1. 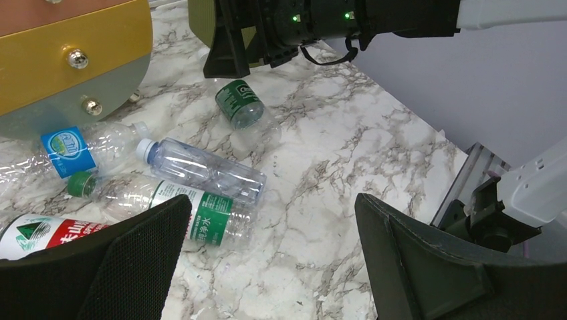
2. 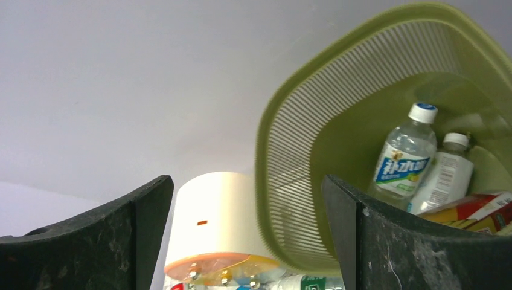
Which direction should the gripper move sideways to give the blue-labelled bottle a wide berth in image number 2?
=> left
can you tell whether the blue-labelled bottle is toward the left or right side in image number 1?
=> left
